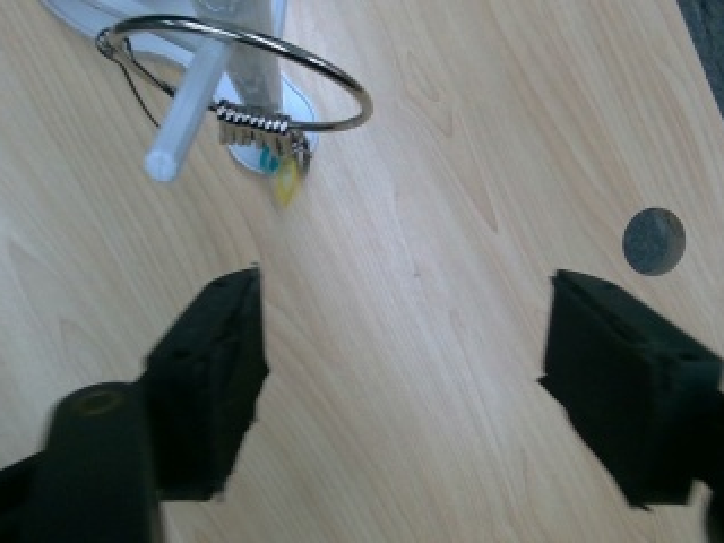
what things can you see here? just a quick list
metal ring with keys, pale plastic stand, wooden tabletop, black gripper fingers

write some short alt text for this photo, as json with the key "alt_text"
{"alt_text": "a robot gripper's view of a wooden tabletop, with a metal ring of keys hanging on a pale plastic stand"}

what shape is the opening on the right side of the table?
it's round, like a circle.

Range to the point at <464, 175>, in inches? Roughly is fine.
I'd say 13 in.

